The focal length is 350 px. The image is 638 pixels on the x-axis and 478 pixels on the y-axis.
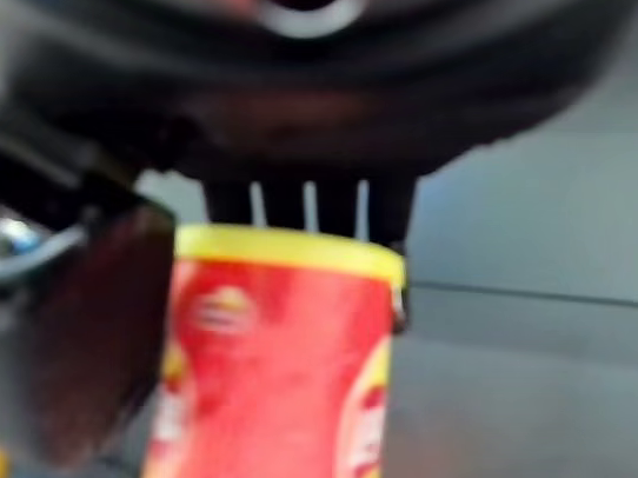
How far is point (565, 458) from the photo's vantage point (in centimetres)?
21.4

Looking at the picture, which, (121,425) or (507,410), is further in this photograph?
(507,410)

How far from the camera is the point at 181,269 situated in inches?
3.60

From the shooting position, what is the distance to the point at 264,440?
0.280 ft

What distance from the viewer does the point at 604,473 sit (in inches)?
8.02

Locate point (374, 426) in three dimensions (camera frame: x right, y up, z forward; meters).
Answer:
(0.016, -0.054, 0.100)

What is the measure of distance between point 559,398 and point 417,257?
131 millimetres

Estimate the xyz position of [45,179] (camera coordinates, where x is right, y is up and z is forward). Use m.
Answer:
(-0.047, 0.010, 0.063)

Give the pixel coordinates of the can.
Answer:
[272,377]

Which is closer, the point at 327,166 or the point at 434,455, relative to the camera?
the point at 327,166

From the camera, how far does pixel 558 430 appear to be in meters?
0.218

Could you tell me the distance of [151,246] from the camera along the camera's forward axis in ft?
0.257

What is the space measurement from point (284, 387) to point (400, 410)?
0.696 ft

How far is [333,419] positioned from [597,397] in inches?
8.58

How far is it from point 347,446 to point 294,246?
0.178 ft

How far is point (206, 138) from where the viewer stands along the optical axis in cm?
6.4

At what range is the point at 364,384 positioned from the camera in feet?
0.307

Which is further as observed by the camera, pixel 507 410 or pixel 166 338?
pixel 507 410
